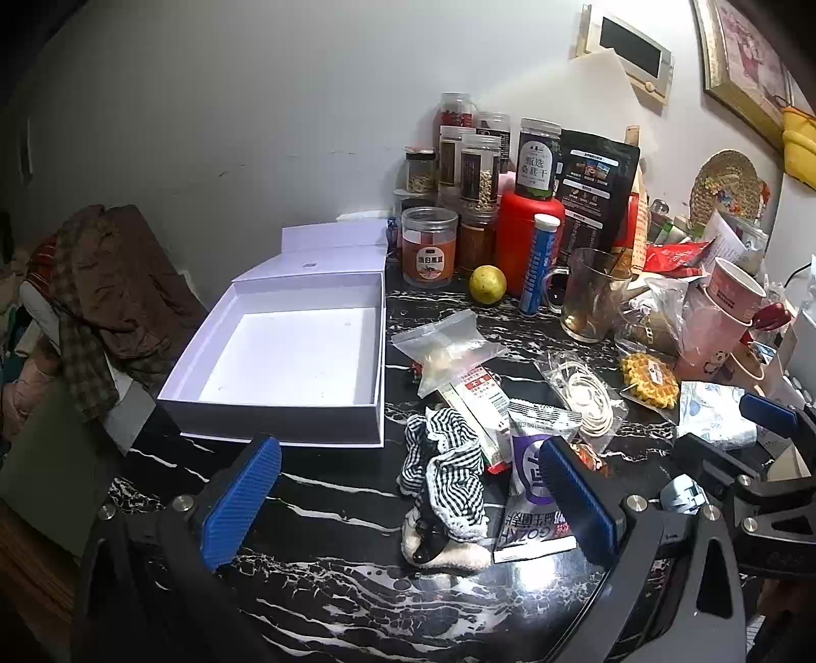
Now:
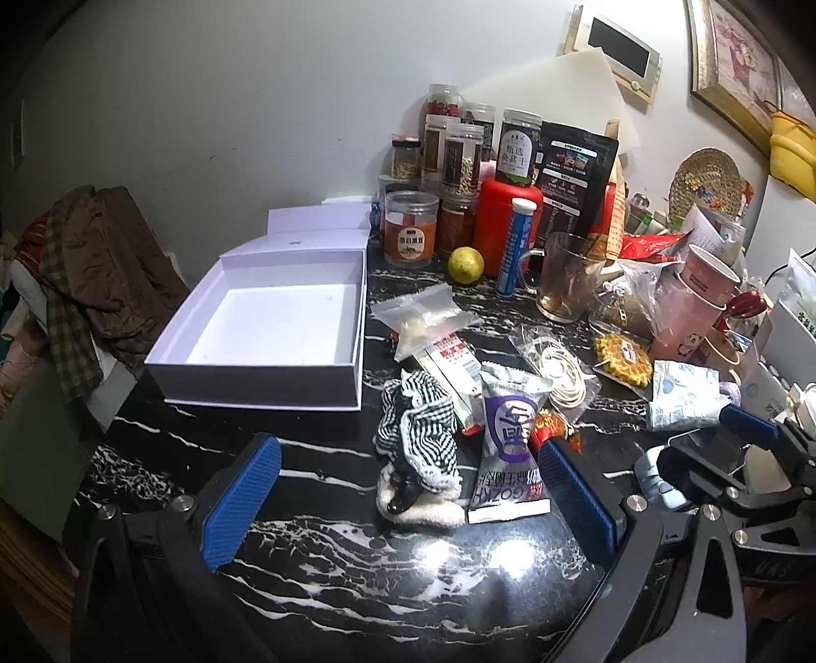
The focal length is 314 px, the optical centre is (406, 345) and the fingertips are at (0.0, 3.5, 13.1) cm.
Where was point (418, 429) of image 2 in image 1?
[445, 475]
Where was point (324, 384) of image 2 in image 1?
[345, 423]
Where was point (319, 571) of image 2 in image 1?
[342, 612]
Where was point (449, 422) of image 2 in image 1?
[476, 465]
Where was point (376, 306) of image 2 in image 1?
[397, 337]
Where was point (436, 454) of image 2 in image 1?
[463, 502]
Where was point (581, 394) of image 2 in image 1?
[608, 422]
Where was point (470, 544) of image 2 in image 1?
[495, 583]
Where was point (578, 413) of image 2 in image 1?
[605, 442]
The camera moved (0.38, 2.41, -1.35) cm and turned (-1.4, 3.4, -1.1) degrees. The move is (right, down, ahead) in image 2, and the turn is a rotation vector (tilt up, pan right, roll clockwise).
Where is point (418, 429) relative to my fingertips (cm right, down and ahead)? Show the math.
In image 1: (445, 475)
Lens distortion: too large to triangulate
Depth by eye ≈ 21.1 cm
Right of the camera ≈ 0.8 cm
Down from the camera ≈ 5.8 cm
Offset = (right, down, depth) − fingertips = (0.8, 5.8, 21.1) − (0.0, 3.5, 13.1) = (0.8, 2.3, 8.0) cm
Would the fingertips close on that exact spot? no
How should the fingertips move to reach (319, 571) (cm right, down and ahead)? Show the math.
In image 1: (342, 612)
Lens distortion: too large to triangulate
Depth by eye ≈ 17.4 cm
Right of the camera ≈ -6.3 cm
Down from the camera ≈ 16.1 cm
Offset = (right, down, depth) − fingertips = (-6.3, 16.1, 17.4) − (0.0, 3.5, 13.1) = (-6.3, 12.6, 4.3) cm
Would the fingertips close on that exact spot? no
